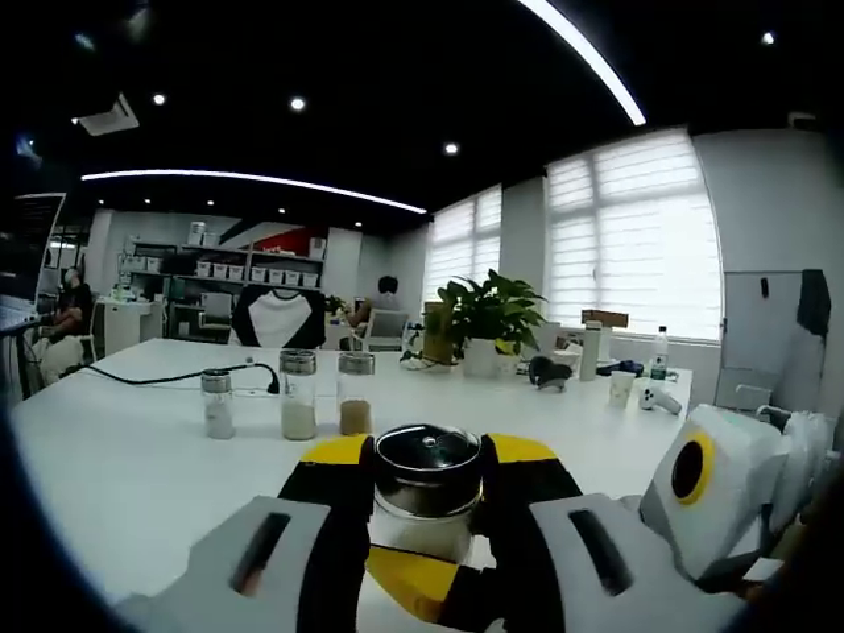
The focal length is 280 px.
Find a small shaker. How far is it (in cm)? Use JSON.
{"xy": [215, 379], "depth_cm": 26.6}
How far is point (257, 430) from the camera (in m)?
0.320
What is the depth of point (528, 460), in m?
0.076
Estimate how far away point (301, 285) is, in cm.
457.6
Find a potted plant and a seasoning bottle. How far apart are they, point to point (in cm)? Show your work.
Potted plant: pixel (493, 313), depth ≈ 85.1 cm
Seasoning bottle: pixel (356, 365), depth ≈ 37.6 cm
Offset across the image ≈ 31.1 cm
Depth offset = 85.1 - 37.6 = 47.5 cm
Total distance = √(offset across the image² + depth offset²) = √(31.1² + 47.5²) = 56.8 cm
